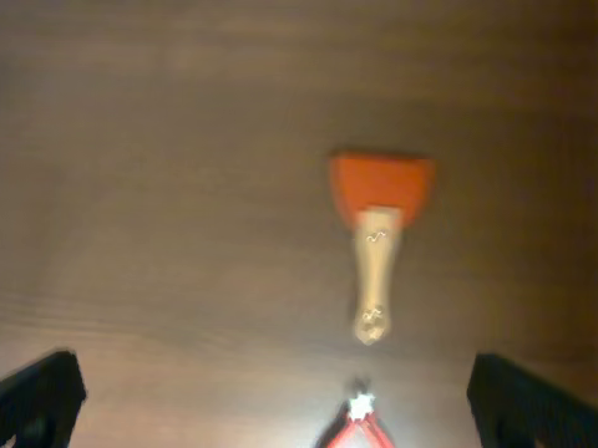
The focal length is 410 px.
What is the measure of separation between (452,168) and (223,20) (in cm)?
29.7

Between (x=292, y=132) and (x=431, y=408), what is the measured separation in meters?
0.316

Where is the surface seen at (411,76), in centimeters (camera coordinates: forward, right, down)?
(45.3, 12.4, -16.3)

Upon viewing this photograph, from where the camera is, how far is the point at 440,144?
44.8cm

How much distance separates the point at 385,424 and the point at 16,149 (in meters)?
0.465

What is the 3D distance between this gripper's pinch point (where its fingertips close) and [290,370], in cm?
32.5

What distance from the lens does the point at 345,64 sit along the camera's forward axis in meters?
0.446

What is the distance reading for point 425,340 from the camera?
42.0cm

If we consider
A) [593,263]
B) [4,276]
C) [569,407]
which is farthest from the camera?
[593,263]

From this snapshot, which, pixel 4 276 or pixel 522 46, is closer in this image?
pixel 4 276

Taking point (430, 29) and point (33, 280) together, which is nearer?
point (33, 280)

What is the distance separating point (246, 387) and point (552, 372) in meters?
0.315

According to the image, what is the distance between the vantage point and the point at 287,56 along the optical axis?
439 millimetres

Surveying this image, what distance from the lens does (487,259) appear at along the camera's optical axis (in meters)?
0.438

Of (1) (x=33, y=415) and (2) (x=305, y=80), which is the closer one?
(1) (x=33, y=415)

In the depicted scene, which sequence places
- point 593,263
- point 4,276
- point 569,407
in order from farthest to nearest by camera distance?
point 593,263 > point 4,276 > point 569,407

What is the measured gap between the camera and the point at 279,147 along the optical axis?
425mm

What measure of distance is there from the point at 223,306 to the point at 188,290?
3.8 cm

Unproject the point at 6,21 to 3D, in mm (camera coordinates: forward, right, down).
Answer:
(406, -311, -216)

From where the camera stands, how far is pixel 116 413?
0.376 meters

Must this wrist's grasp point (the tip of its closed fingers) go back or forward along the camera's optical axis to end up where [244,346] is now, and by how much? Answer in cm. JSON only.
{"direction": "forward", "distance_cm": 30.3}

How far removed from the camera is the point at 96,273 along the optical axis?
1.272 ft

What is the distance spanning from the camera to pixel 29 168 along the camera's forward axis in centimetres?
39.2

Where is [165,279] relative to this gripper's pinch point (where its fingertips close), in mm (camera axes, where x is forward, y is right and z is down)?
(300, -127, 21)

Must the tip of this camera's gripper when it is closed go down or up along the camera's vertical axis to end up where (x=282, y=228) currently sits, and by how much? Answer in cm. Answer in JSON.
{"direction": "up", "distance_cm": 3.0}

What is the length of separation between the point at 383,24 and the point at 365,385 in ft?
1.275

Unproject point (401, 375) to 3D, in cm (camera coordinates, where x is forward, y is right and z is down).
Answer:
(41.3, 10.3, 15.2)
